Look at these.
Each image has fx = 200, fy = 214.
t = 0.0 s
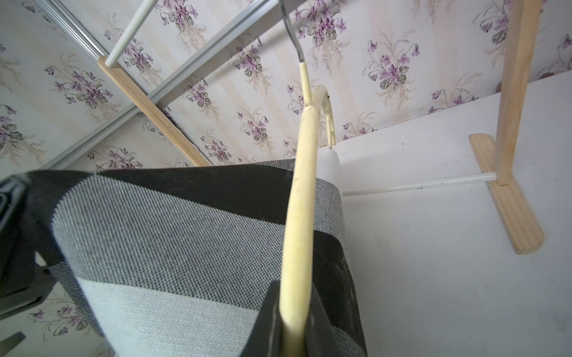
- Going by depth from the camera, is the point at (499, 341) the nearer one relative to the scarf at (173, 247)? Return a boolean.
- false
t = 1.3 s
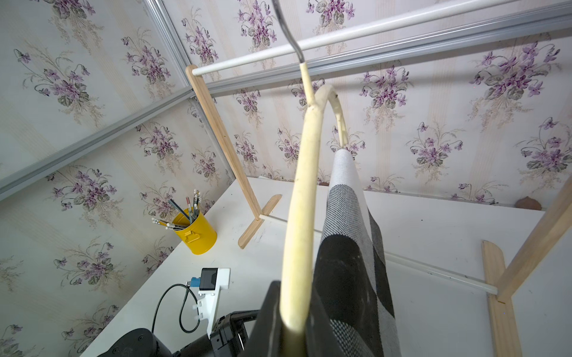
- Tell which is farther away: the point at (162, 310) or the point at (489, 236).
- the point at (162, 310)
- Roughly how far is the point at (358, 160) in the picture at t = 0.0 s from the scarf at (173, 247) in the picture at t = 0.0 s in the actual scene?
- 48.0cm
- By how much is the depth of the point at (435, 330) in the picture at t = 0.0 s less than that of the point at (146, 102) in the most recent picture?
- 39.8cm
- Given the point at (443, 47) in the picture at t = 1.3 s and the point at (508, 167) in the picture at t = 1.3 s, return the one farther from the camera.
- the point at (508, 167) in the picture at t = 1.3 s
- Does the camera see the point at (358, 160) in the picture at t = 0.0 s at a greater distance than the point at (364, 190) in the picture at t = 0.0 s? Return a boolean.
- true
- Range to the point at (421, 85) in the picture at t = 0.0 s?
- 49.7cm
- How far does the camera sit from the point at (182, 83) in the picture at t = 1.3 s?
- 73.7cm
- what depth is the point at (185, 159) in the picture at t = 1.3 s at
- 77.3cm
